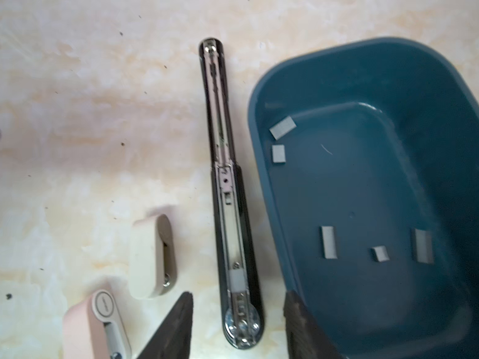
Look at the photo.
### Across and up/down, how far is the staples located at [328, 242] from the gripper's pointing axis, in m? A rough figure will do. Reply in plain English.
To line the gripper up with the staples located at [328, 242] in its own frame, it should move 0.09 metres right and 0.04 metres down.

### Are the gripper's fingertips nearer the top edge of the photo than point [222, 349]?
Yes.

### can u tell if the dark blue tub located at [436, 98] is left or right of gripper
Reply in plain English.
Relative to the end effector, the dark blue tub located at [436, 98] falls on the right.

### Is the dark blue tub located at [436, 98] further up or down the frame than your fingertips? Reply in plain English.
The dark blue tub located at [436, 98] is further up in the frame.

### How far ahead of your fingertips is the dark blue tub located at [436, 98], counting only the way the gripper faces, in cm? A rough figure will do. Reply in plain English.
Moving straight along its axis, the tool tip reaches the level of the dark blue tub located at [436, 98] after 12 centimetres.

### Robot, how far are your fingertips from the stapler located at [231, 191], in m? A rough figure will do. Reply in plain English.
Distance from the claw tips to the stapler located at [231, 191] is estimated at 0.10 metres.

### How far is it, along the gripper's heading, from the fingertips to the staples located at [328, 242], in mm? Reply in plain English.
The along-axis distance from the fingertips to the staples located at [328, 242] works out to 83 millimetres.

